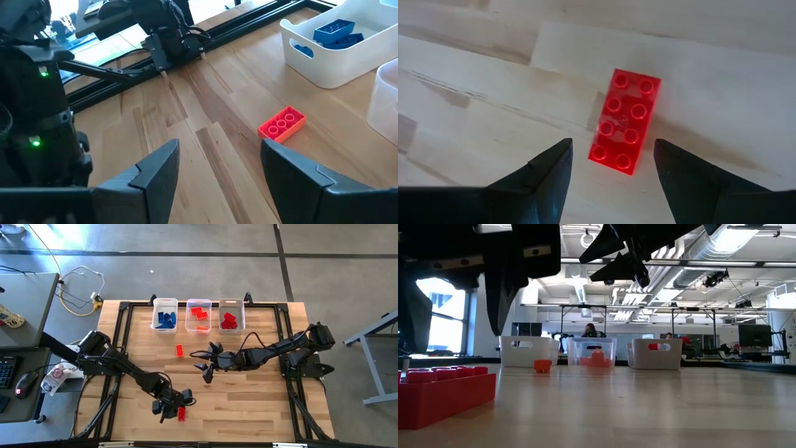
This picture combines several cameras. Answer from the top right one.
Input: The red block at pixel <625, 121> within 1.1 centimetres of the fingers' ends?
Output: No
